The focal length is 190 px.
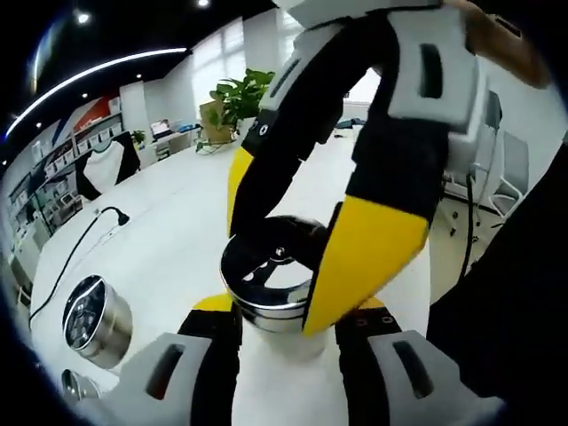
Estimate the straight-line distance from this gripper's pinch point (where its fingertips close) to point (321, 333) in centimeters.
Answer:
7.5

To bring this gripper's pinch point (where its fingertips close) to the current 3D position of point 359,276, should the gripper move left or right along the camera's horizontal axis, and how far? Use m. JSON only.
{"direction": "right", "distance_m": 0.019}

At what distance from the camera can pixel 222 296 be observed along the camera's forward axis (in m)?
0.093

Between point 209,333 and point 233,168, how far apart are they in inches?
3.06

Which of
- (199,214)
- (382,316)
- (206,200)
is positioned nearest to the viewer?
(382,316)

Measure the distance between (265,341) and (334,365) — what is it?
0.220ft

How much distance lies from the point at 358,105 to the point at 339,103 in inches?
87.00

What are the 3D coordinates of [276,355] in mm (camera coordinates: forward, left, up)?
(131, 13, -129)

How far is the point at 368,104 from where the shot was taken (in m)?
1.755

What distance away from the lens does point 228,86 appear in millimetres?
658

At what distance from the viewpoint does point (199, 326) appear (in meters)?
0.063

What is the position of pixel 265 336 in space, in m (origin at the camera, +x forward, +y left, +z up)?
(0.148, 0.023, -0.119)

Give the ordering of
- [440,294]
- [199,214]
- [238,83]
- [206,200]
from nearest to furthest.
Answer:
[199,214] → [206,200] → [238,83] → [440,294]

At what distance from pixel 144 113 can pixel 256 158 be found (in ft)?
17.207

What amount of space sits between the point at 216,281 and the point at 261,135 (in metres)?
0.190

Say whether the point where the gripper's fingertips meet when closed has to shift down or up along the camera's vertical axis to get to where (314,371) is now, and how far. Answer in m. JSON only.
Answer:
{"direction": "down", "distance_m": 0.086}

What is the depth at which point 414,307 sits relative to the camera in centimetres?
14.9

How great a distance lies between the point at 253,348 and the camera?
13.7 cm

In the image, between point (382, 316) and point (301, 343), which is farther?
point (301, 343)

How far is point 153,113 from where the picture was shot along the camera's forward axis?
3273 mm

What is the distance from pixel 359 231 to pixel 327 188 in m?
0.357

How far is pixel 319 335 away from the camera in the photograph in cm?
14.6

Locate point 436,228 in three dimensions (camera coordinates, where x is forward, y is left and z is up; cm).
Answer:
(130.6, -131.5, -15.1)

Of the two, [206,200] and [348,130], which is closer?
[206,200]

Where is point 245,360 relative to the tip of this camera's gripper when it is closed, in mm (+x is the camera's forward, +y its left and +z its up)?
(1, 38, -84)

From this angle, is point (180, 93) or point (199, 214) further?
point (180, 93)

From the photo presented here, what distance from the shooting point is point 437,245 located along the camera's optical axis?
45.23 inches
